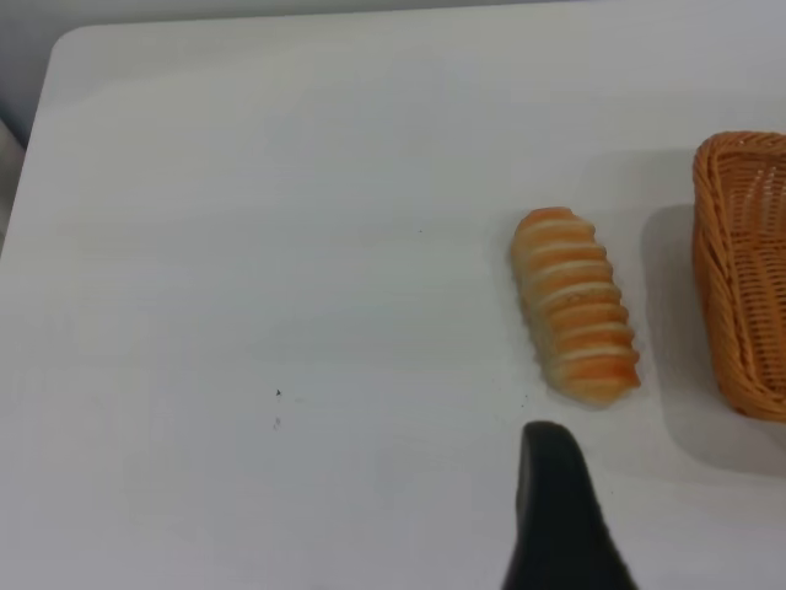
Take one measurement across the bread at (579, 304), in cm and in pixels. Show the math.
Physical size ≈ 6.4 cm
Opposite edges: (527, 323), (619, 291)
Apparent size = sqrt((619 - 527)^2 + (323 - 291)^2) = 97 px
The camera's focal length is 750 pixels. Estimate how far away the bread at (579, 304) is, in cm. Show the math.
Distance = focal length * physical size / apparent size = 750 * 6.4 / 97 = 49.5 cm
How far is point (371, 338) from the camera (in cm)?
52.8
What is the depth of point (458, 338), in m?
0.53
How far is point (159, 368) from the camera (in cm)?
51.8
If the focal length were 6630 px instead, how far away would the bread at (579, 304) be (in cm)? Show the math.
Distance = focal length * physical size / apparent size = 6630 * 6.4 / 97 = 437.4 cm
